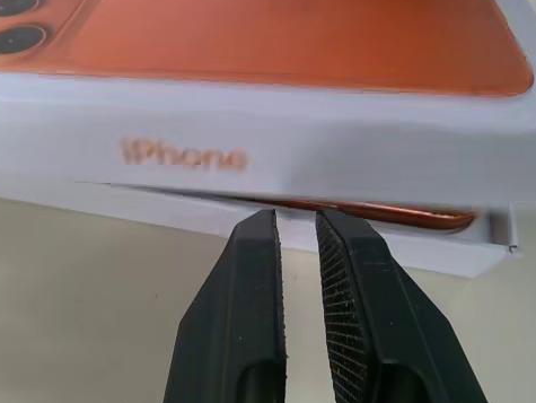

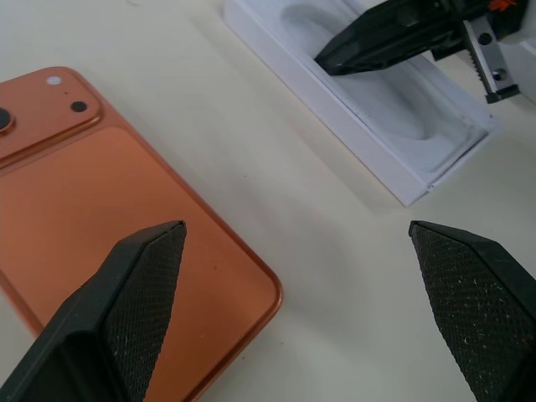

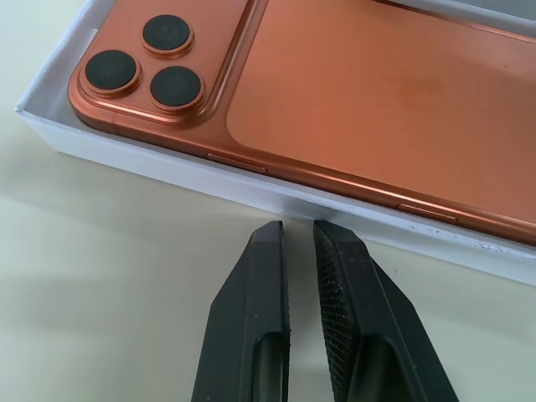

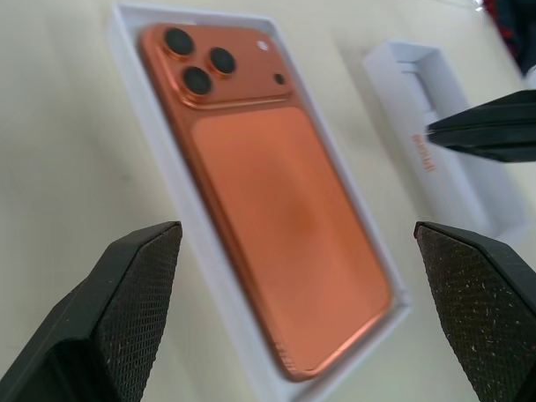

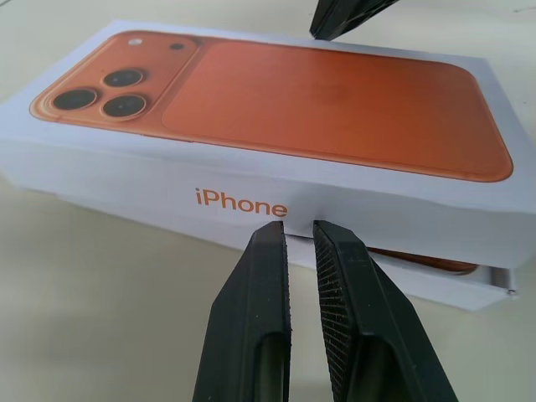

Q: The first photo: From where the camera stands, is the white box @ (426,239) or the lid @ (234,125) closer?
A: The lid.
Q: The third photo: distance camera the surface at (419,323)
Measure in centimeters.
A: 6.2 cm.
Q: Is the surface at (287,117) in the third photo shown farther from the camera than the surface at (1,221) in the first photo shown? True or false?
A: False.
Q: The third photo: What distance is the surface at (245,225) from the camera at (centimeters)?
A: 10.2 cm.
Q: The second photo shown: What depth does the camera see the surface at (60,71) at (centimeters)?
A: 16.4 cm.
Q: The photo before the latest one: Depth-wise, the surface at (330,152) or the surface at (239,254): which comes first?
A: The surface at (239,254).
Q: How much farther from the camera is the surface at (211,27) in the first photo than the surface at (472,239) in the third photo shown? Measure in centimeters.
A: 2.1 cm.
